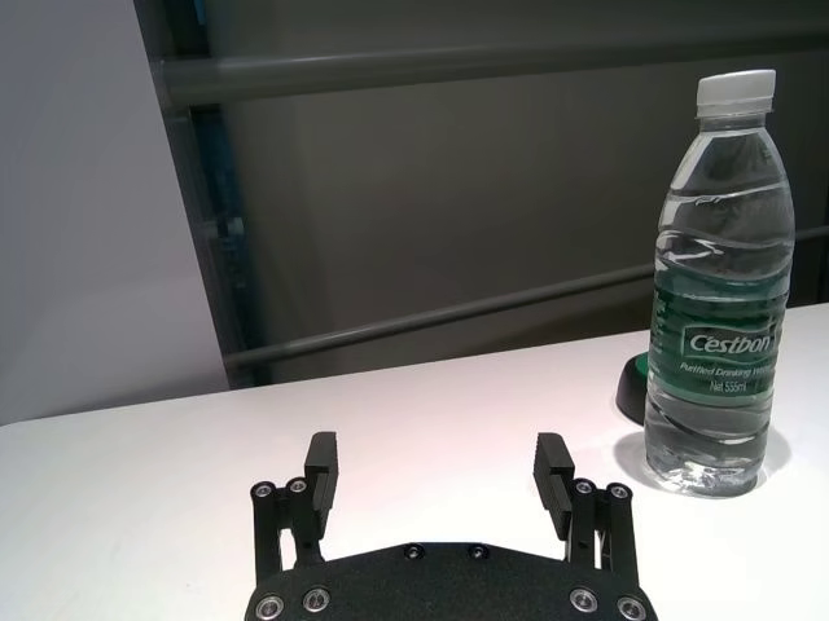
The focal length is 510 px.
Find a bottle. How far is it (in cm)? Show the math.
Pixel: (719, 291)
Endpoints: (696, 493), (745, 71)
Size in the image = sqrt((745 - 696)^2 + (493 - 71)^2) = 425 px
Actual size ≈ 22.7 cm
Depth = focal length * actual size / size in the image = 510 * 22.7 / 425 = 27.2 cm
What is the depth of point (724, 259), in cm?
24.9
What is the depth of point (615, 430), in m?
0.362
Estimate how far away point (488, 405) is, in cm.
41.5
